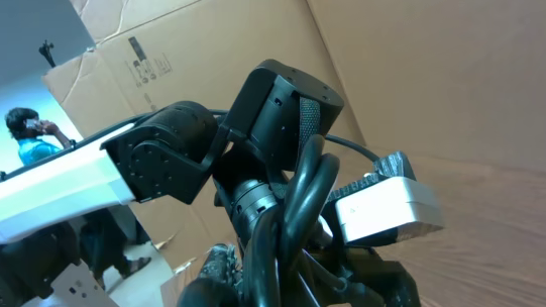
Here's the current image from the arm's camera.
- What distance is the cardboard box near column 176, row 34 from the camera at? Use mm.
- Approx. 900 mm.
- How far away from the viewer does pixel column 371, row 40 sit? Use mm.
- Approx. 872 mm.
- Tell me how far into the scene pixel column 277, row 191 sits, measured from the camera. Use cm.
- Approx. 23.3 cm.
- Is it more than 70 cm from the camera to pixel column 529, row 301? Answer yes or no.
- No.
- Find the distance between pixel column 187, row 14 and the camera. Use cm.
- Approx. 90.4 cm.
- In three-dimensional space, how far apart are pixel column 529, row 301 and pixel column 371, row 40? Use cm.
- Approx. 65.2 cm.
